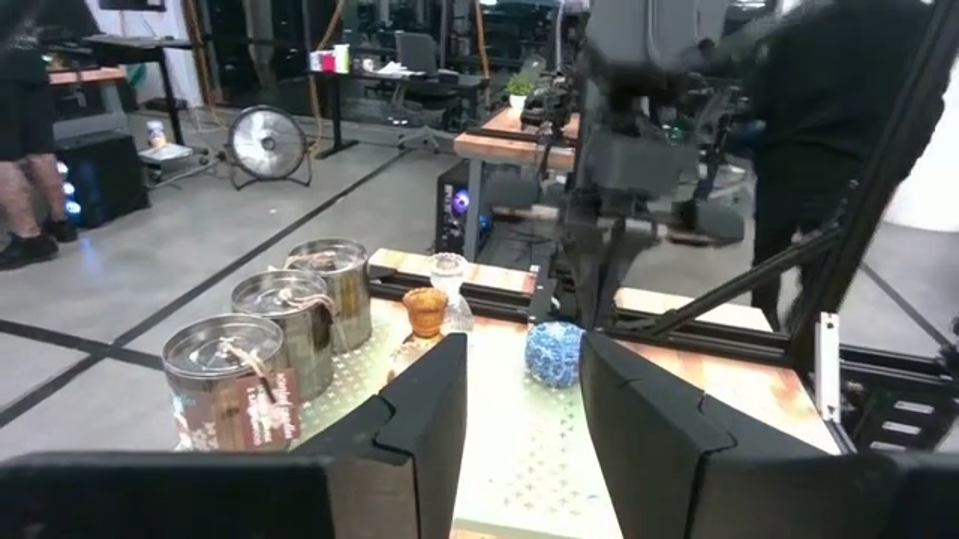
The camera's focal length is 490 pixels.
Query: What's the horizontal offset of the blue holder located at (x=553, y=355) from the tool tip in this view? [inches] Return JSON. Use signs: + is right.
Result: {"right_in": 2.1}
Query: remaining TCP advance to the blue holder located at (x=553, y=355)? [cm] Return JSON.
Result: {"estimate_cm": 30.4}
